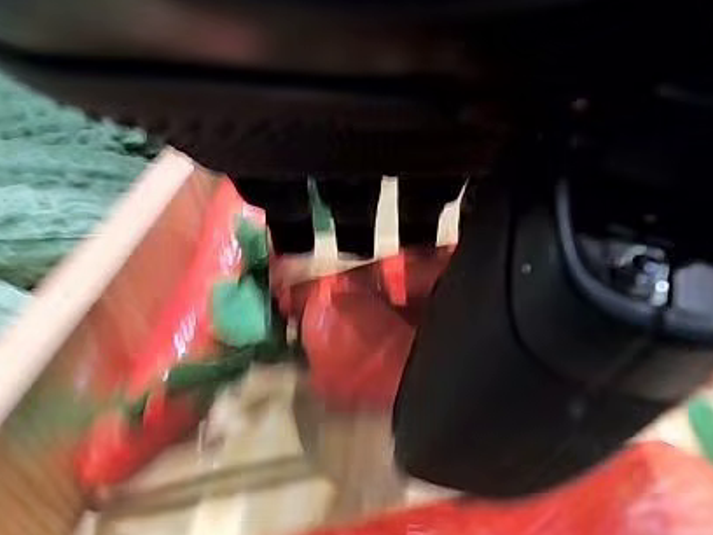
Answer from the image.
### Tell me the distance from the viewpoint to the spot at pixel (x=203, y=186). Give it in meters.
approximately 0.216 meters

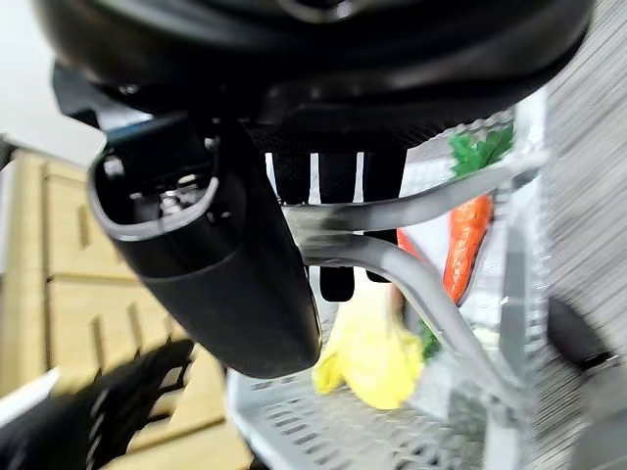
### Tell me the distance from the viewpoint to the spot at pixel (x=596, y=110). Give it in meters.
approximately 0.558 meters

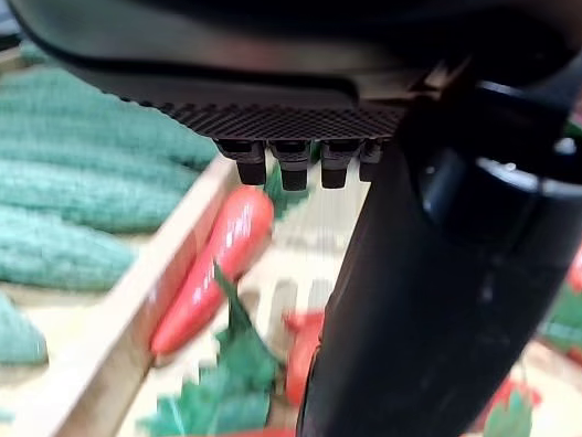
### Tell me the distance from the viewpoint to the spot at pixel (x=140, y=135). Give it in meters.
approximately 0.317 meters

